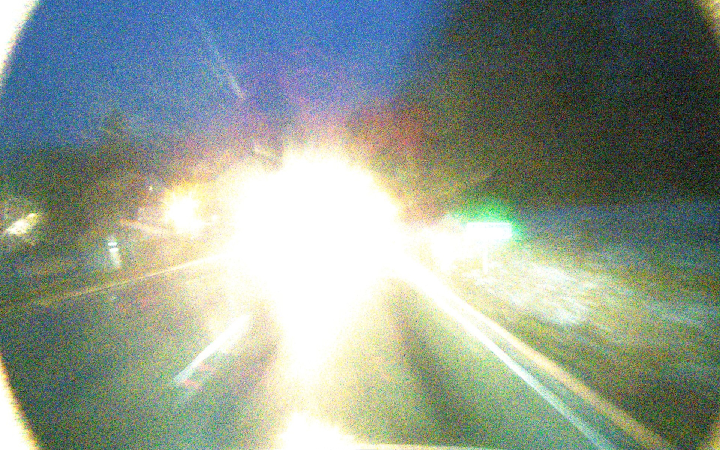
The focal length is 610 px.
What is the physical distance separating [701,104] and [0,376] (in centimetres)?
1252

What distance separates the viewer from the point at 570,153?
1822cm

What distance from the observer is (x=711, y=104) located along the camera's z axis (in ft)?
40.0

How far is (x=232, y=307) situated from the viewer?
10385mm

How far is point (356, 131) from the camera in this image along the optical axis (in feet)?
216

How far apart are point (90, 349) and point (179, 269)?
1165 cm

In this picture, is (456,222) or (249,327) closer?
(249,327)

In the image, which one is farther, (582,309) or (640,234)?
(640,234)

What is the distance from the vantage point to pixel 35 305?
34.6 feet

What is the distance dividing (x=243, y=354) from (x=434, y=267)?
11.4 m

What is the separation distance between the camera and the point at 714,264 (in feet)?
24.6

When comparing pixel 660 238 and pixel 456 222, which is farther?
pixel 456 222

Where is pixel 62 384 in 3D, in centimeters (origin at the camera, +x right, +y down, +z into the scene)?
(-281, 143, 559)

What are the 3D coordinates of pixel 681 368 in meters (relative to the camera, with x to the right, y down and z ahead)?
(3.17, 1.41, 6.07)

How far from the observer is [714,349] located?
6075 millimetres

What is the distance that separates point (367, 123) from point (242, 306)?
5669cm

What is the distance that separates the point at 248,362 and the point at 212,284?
7.92m

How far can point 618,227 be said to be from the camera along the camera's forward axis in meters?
11.3

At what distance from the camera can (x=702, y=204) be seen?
9986mm

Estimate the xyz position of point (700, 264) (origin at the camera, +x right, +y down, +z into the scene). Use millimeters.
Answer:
(4308, 536, 7802)

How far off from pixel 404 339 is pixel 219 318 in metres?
3.20

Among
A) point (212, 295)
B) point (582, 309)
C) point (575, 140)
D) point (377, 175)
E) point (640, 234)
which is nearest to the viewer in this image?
point (582, 309)

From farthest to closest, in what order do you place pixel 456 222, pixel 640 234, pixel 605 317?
pixel 456 222, pixel 640 234, pixel 605 317
